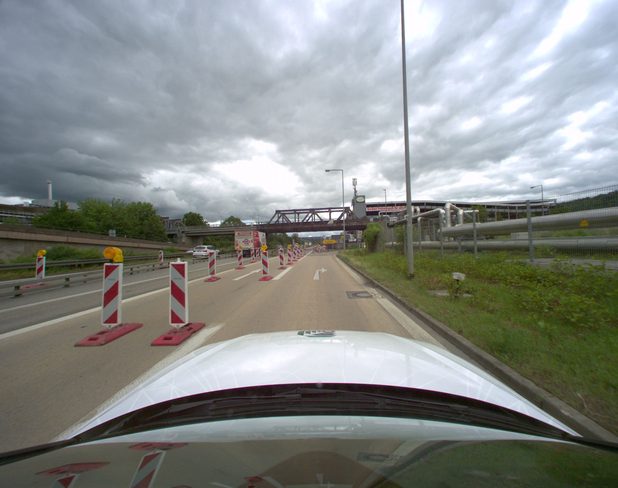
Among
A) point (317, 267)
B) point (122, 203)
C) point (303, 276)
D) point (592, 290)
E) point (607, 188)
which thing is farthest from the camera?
point (122, 203)

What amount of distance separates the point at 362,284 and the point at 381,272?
75.2 inches

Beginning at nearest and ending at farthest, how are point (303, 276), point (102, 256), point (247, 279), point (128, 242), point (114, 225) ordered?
point (247, 279), point (303, 276), point (102, 256), point (128, 242), point (114, 225)

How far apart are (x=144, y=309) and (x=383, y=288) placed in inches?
261

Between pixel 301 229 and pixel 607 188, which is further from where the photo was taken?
pixel 301 229

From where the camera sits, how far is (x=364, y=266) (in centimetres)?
1333

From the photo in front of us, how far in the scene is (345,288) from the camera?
798cm

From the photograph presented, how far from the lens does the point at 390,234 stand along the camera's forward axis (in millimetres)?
21626

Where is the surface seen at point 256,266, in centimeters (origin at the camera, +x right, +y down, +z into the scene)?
(-418, 173, 1711)

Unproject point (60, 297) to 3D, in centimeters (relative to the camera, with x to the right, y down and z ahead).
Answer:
(-836, 177, 764)

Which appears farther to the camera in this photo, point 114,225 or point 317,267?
point 114,225

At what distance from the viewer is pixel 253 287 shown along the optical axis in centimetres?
835

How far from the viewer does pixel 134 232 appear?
57.5 meters

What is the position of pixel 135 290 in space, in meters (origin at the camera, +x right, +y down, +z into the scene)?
(-6.40, 1.71, 8.32)

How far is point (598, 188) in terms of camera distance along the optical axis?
259 inches

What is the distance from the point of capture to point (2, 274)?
1185 cm

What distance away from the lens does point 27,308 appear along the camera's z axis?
6184mm

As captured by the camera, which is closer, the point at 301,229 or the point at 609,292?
the point at 609,292

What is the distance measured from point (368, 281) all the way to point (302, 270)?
5554mm

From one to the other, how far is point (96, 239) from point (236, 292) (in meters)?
33.2

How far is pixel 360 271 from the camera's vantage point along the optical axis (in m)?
11.6

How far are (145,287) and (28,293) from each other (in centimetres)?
366

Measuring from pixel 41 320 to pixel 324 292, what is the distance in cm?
672
